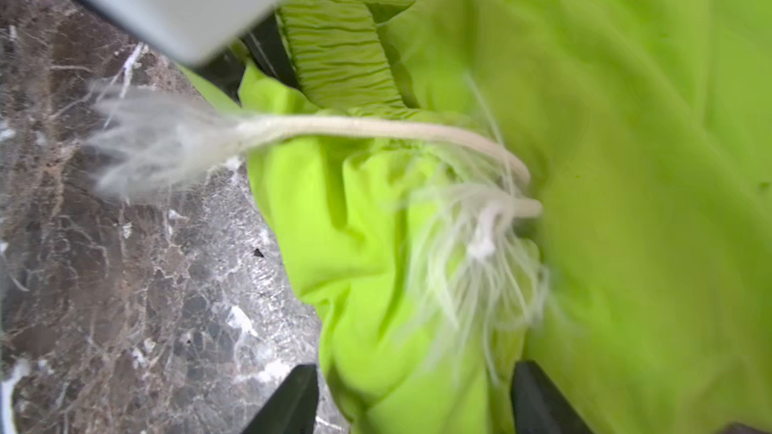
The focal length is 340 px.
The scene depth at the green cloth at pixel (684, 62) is 150 mm.
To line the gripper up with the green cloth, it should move 118 mm to the right and 67 mm up.
